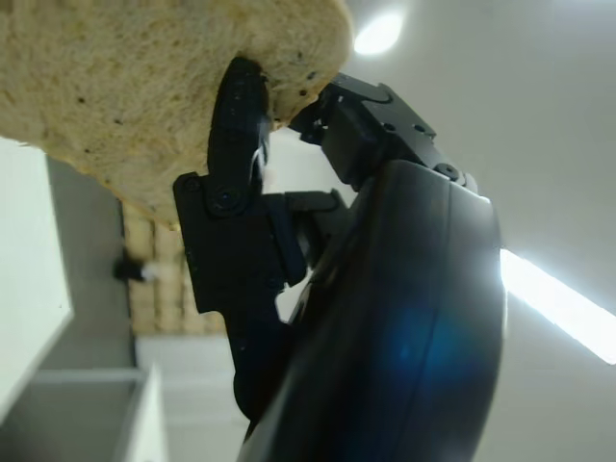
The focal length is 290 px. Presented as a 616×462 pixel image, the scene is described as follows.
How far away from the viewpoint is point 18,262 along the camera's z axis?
1.448ft

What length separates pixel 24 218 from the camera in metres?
0.454

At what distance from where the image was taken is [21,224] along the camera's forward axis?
0.446m
